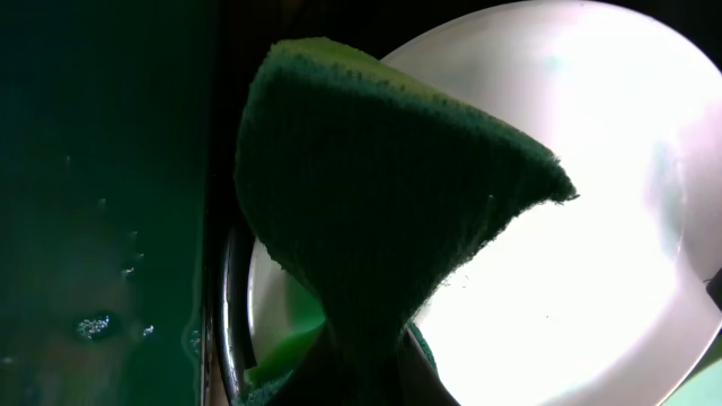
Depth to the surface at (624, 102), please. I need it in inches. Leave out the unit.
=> 4.9
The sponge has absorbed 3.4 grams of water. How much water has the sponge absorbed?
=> The sponge has absorbed 3.4 grams of water.
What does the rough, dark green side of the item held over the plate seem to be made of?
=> It seems to be made of a coarse, fibrous scouring material.
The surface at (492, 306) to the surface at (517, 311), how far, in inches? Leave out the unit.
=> 0.5
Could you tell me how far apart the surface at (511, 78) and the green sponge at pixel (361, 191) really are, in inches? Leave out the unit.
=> 2.9
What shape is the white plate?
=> The white plate is round.
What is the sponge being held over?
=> The sponge is being held over a white plate.
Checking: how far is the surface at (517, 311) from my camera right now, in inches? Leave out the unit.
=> 5.9
